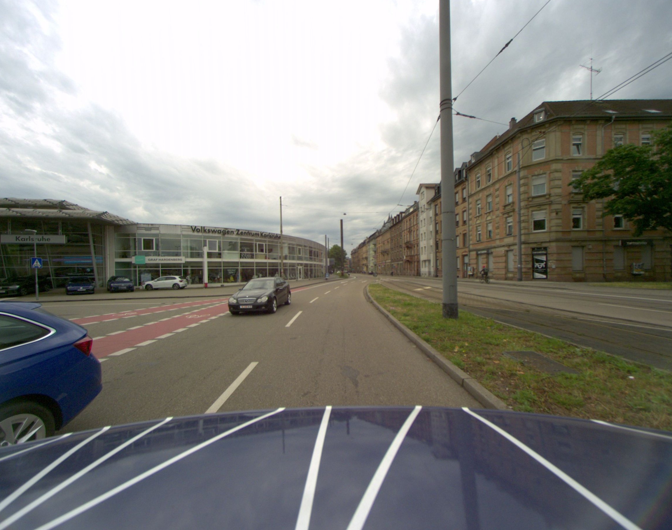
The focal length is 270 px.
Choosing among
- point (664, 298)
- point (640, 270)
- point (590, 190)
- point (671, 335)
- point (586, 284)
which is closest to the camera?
point (671, 335)

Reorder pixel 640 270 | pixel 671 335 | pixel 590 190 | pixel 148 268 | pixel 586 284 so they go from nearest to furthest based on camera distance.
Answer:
pixel 671 335, pixel 590 190, pixel 586 284, pixel 640 270, pixel 148 268

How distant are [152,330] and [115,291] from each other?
20692 mm

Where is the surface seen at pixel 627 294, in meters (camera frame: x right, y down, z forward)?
(16.69, 1.74, 15.73)

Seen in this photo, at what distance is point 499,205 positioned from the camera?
31.6 metres

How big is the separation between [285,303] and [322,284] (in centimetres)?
2115

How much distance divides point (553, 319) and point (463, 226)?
34.4m

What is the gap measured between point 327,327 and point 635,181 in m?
23.1

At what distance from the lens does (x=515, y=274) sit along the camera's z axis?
28.8m

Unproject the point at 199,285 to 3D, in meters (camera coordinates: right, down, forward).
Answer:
(-16.27, 2.45, 30.83)

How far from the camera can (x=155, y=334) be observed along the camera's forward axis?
25.6ft

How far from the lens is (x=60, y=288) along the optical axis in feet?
85.5

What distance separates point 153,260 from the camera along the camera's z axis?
28.7 meters

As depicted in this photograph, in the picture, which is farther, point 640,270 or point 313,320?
point 640,270

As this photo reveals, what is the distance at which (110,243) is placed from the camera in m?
27.8

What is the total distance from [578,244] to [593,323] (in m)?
24.0

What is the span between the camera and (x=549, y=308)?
35.3 feet

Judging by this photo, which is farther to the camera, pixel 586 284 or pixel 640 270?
pixel 640 270

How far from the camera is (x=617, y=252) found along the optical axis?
86.9ft

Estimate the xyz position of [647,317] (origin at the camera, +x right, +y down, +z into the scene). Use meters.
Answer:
(10.07, 1.72, 8.87)

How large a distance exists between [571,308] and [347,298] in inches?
406

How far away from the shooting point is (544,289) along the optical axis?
2015 cm

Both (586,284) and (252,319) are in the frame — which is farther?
(586,284)
